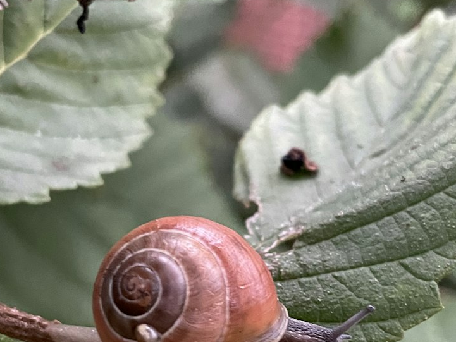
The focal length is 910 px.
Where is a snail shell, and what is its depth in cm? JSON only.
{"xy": [185, 297], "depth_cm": 10.0}
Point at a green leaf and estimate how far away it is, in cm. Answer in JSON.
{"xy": [380, 178], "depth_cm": 10.2}
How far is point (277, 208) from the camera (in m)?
0.111
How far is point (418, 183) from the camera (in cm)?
9.7
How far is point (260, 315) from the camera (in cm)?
10.1
